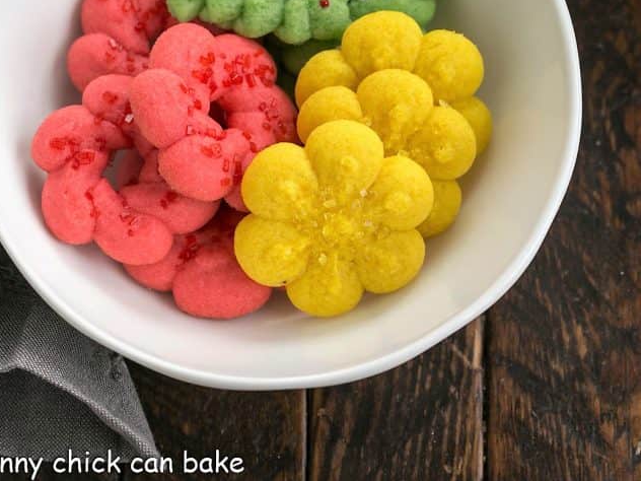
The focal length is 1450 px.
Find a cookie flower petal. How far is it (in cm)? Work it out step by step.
Location: (344, 158)
Edges: (342, 202), (346, 120)
Size in the image = √((346 − 342)² + (202 − 120)²) = 82 px
Real size ≈ 1.7 cm
Depth = focal length × real size / size in the image = 1450 × 1.7 / 82 = 30.1 cm
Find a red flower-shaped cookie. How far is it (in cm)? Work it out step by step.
Location: (209, 109)
Edges: (193, 23), (233, 206)
Size in the image = √((233 − 193)² + (206 − 23)²) = 187 px
Real size ≈ 4.1 cm
Depth = focal length × real size / size in the image = 1450 × 4.1 / 187 = 31.8 cm
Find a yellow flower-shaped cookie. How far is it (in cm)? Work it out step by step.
Location: (404, 98)
Edges: (341, 44), (475, 157)
Size in the image = √((475 − 341)² + (157 − 44)²) = 175 px
Real size ≈ 3.9 cm
Depth = focal length × real size / size in the image = 1450 × 3.9 / 175 = 32.3 cm
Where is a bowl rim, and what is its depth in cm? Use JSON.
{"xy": [343, 371], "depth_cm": 30.1}
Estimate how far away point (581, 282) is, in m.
0.36
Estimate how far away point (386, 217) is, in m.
0.31
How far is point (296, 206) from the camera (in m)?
0.31
